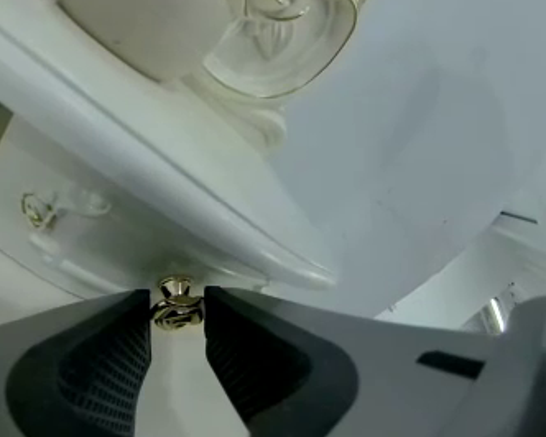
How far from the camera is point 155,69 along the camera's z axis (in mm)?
75

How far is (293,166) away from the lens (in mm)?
469

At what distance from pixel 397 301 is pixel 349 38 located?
47.1 centimetres

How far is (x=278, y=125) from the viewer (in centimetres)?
20.8

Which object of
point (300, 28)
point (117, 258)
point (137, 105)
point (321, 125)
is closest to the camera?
point (137, 105)

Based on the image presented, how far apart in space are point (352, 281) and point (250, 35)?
45.8cm

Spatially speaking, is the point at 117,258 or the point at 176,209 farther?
the point at 117,258

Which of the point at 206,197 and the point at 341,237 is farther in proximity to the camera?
the point at 341,237

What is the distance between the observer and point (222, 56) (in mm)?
146

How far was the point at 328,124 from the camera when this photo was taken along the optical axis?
0.45 m

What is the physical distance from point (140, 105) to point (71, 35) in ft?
0.11

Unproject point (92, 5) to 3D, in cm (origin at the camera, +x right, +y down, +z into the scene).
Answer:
(-5.3, -7.0, 4.7)

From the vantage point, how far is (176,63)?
79 millimetres

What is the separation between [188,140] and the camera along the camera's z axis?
0.243 ft

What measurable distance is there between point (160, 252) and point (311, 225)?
0.40 meters

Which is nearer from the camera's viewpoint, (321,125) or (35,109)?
(35,109)

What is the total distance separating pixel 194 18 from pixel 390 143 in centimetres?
45.2

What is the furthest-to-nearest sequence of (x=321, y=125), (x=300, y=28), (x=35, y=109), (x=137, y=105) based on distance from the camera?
(x=321, y=125), (x=300, y=28), (x=137, y=105), (x=35, y=109)

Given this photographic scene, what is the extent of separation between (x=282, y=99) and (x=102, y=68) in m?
0.15

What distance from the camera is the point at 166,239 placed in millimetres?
95

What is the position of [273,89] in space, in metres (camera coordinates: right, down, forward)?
(0.005, -0.096, 0.176)

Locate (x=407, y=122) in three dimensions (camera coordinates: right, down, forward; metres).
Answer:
(0.250, -0.160, 0.439)

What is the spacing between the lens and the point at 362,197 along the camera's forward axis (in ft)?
1.54
